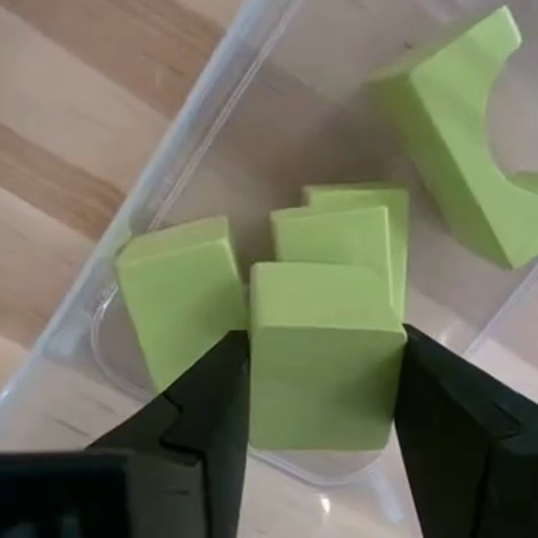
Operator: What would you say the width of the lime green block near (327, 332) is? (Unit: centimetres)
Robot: 2.8 cm
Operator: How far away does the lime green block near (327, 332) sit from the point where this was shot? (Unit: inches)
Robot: 3.6 in
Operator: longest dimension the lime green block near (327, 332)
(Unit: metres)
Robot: 0.040 m
